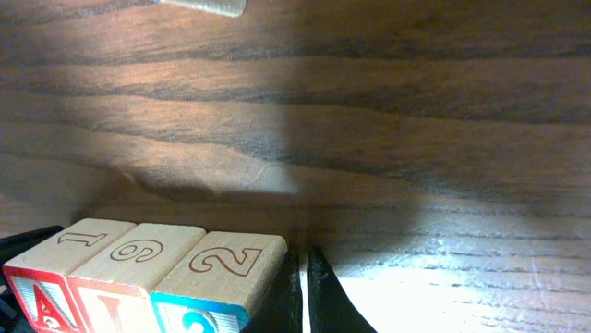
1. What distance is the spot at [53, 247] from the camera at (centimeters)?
10.3
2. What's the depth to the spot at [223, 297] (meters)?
0.076
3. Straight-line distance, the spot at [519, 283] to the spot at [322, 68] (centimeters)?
7.7
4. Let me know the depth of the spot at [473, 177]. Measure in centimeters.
7.4
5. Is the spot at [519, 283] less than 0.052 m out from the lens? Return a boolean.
False
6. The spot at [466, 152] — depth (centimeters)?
7.2
